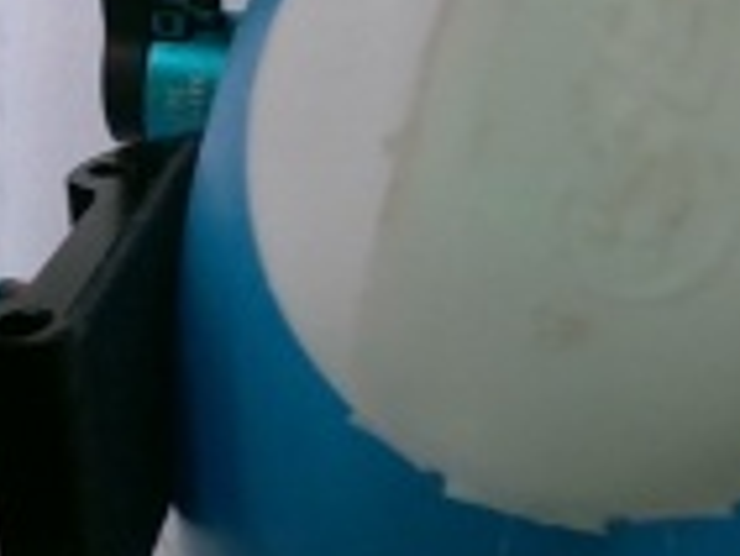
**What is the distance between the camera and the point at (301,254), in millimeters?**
71

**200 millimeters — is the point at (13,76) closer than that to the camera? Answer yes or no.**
No

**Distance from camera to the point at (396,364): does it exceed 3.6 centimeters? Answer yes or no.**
Yes

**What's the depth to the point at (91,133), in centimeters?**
28.7

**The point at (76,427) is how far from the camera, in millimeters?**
78

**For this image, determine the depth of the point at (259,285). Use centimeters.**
7.8

